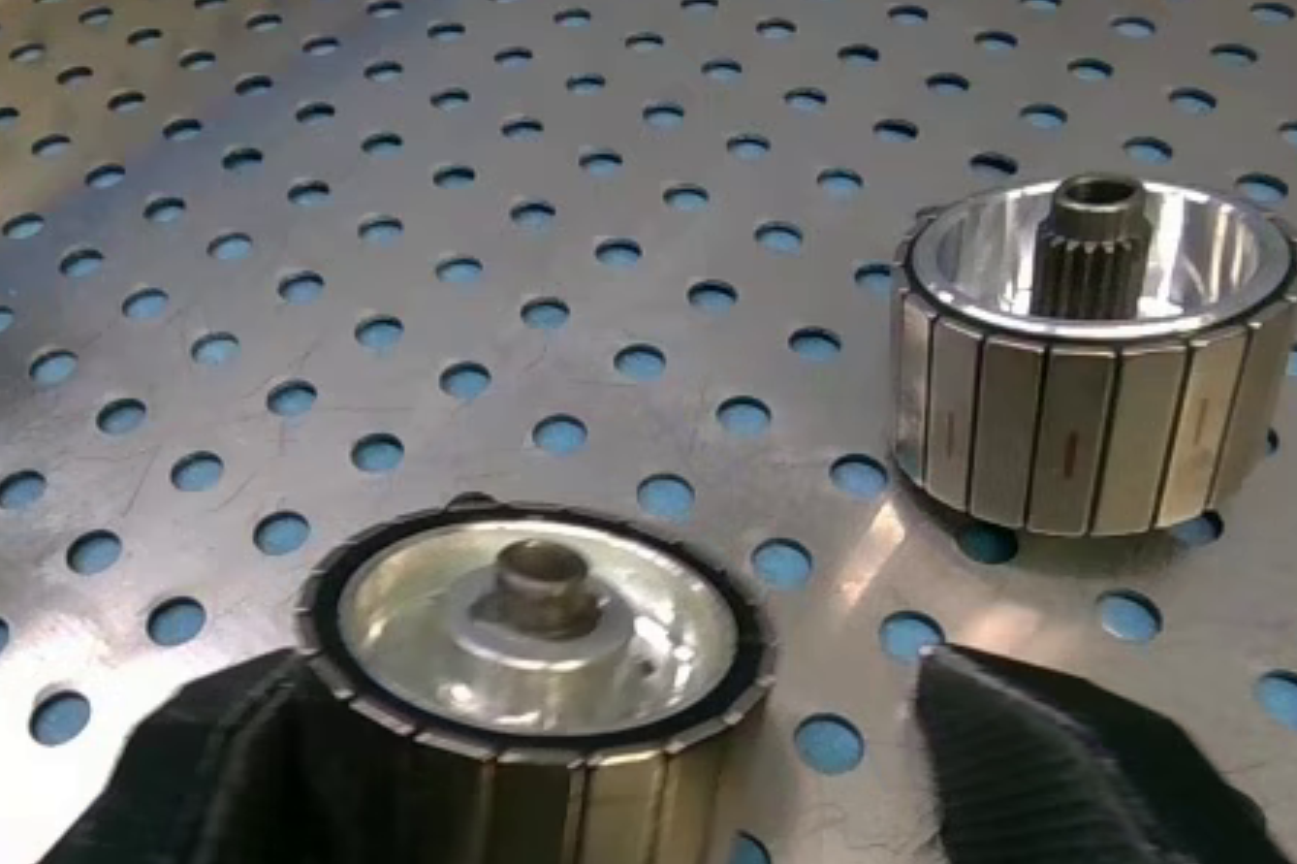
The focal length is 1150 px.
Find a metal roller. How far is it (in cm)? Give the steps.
Position in the image: (539, 679)
Opposite edges: (303, 741), (728, 741)
Size in pixels = 728 - 303 = 425 px
True size ≈ 3.2 cm
Distance from the camera = focal length × true size / size in pixels = 1150 × 3.2 / 425 = 8.7 cm
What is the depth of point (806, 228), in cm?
15.1
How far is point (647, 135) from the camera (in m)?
0.17
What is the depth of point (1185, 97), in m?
0.17
